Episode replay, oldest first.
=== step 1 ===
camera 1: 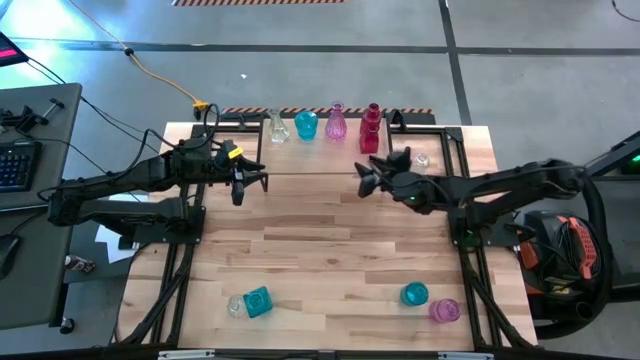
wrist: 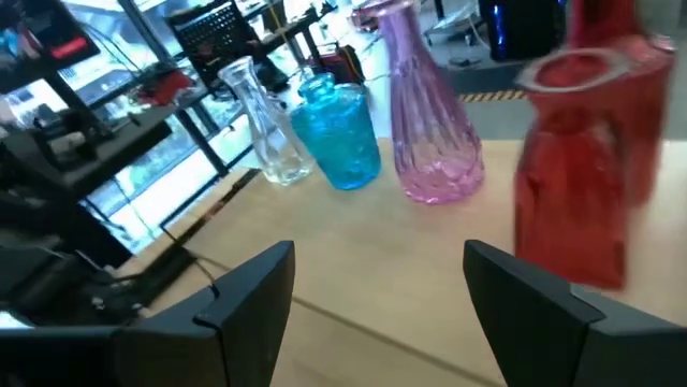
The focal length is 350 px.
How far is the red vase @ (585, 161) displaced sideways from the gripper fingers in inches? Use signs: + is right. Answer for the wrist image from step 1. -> +3.5
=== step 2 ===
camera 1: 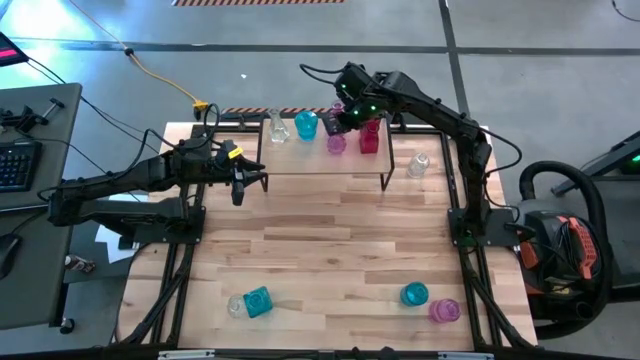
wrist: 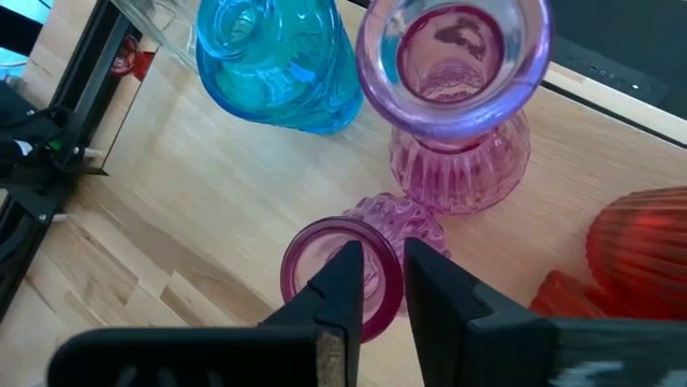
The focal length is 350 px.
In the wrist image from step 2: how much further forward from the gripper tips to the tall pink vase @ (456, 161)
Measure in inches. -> 1.3
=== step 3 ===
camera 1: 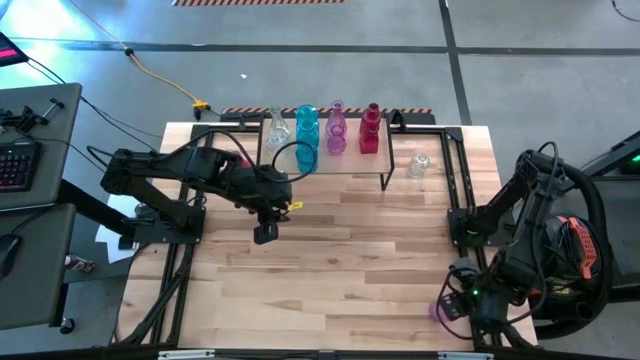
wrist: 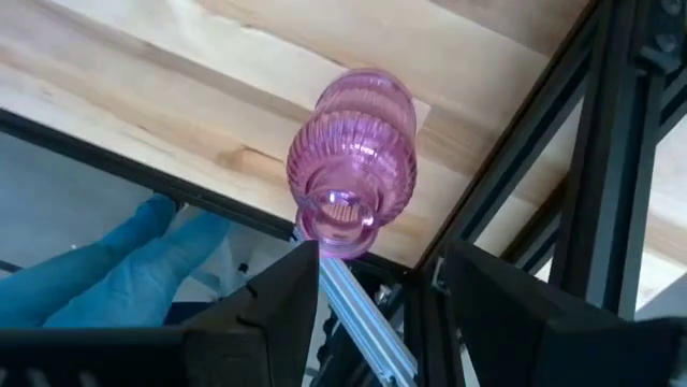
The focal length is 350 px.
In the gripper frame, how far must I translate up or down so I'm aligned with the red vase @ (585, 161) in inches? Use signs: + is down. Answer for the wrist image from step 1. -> -0.7
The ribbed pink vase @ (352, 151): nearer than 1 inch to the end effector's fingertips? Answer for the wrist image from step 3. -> no
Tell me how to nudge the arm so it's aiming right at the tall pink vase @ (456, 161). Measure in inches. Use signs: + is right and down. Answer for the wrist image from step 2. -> +1.2, -0.8
